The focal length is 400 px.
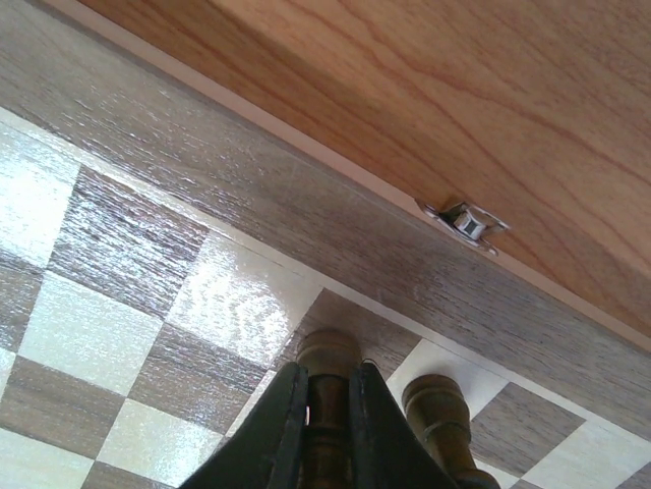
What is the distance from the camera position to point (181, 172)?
8.7 cm

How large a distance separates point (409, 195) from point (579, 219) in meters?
0.053

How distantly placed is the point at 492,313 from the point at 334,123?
0.214 feet

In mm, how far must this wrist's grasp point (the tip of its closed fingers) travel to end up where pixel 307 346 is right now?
12

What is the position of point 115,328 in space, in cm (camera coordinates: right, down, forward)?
(-5.5, 2.2, 10.4)

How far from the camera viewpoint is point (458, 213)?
0.106m

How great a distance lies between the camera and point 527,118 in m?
0.107

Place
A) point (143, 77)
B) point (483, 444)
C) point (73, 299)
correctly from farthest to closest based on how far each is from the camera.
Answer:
point (483, 444), point (73, 299), point (143, 77)

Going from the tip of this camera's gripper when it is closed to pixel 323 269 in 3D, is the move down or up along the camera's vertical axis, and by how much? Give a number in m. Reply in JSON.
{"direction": "up", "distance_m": 0.028}

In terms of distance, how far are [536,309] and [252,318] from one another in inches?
2.90

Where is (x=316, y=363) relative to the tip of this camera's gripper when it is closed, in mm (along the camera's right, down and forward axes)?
(-3, -5, 0)

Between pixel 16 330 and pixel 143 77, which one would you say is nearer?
pixel 143 77

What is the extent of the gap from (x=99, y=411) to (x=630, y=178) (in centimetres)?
16.9

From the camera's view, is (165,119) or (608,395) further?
(608,395)

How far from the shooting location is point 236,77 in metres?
0.102

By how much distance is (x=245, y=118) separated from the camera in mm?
85

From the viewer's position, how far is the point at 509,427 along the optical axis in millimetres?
120

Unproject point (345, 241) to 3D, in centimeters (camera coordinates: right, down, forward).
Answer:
(0.5, 0.0, 9.4)

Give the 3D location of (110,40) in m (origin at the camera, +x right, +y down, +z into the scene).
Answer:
(-0.043, -0.041, 0.079)

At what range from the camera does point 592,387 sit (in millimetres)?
114

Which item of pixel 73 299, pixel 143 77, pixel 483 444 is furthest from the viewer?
pixel 483 444

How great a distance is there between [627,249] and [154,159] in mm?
138

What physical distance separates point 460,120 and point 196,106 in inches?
2.68

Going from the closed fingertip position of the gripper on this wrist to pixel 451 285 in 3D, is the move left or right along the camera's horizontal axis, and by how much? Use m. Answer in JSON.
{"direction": "right", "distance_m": 0.030}

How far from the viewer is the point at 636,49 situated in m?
0.100

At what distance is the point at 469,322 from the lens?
104 millimetres

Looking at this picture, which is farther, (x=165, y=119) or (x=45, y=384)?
(x=45, y=384)
